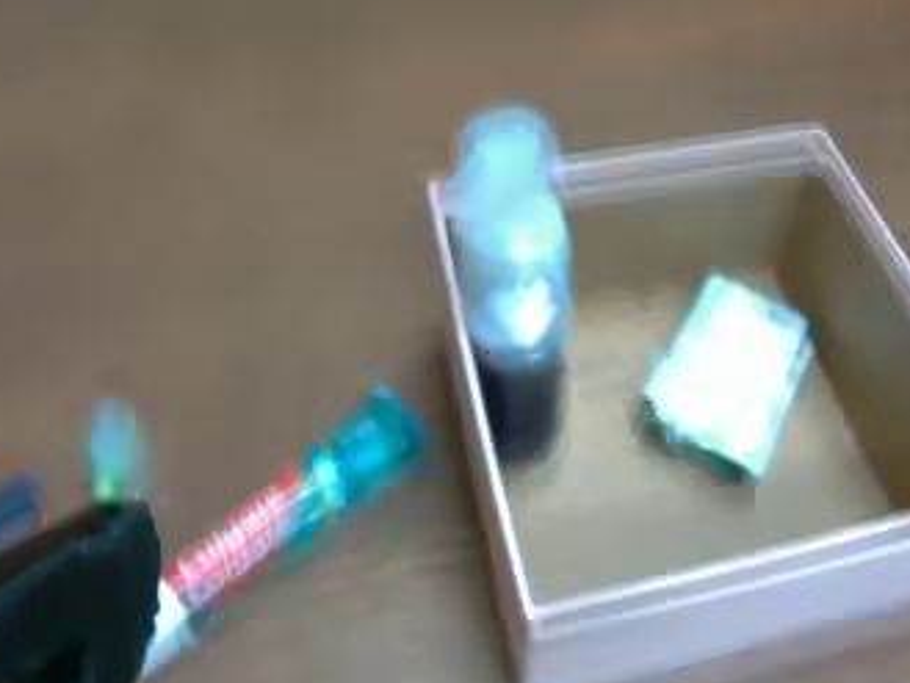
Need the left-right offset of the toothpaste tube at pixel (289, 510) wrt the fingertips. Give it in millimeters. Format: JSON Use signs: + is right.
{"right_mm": -121}
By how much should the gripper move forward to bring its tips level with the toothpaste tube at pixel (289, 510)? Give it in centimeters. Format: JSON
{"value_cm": 21.3}
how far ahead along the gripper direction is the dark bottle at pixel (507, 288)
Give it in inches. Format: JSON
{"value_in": 8.7}
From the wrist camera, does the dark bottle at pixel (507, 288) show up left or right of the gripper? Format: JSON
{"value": "left"}
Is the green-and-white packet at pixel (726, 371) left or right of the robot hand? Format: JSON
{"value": "right"}
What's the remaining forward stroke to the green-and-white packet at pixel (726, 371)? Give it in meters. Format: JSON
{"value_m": 0.275}
